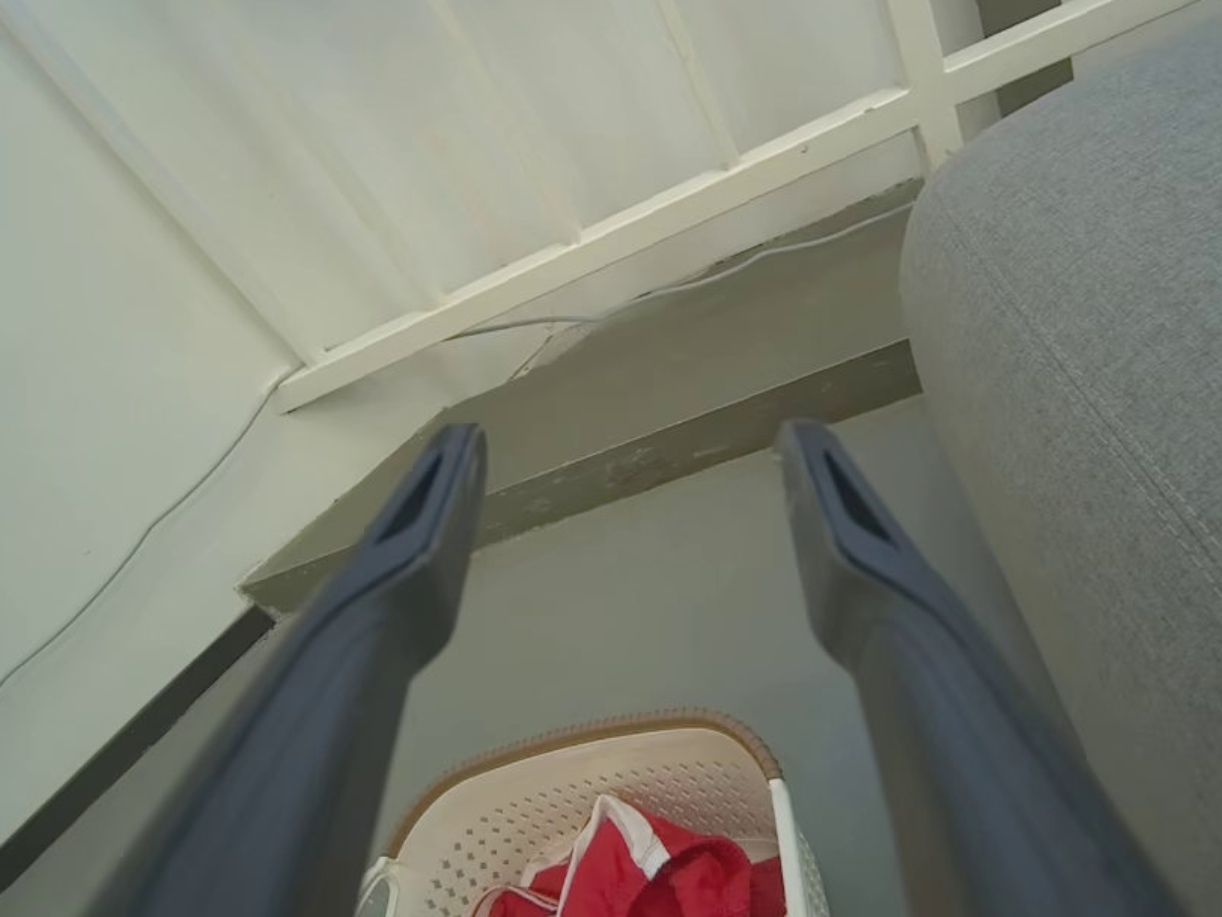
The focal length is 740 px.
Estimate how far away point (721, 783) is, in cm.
48.4
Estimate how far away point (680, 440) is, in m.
0.822
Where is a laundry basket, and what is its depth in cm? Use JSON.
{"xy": [682, 761], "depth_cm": 48.6}
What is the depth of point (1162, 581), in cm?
23.3
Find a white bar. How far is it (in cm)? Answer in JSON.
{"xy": [876, 118], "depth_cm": 75.1}
